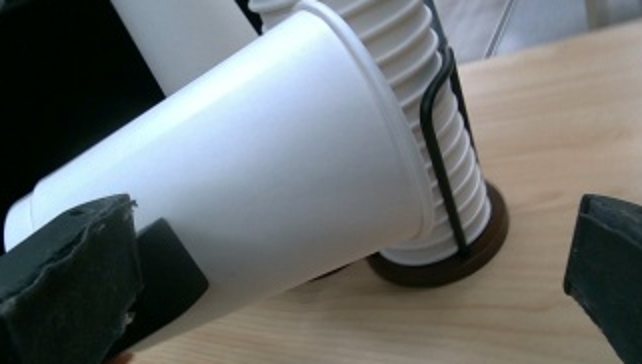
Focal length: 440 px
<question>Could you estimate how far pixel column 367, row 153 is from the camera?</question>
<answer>113 millimetres</answer>
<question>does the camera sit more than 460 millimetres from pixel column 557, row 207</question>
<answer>no</answer>
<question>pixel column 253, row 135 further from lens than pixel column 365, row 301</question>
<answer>no</answer>
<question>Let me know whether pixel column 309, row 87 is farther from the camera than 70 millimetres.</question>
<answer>yes</answer>
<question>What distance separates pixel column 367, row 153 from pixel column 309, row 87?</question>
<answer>23 millimetres</answer>
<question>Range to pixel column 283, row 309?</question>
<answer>334 millimetres</answer>
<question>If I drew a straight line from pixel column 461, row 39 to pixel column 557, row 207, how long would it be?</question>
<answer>2236 millimetres</answer>
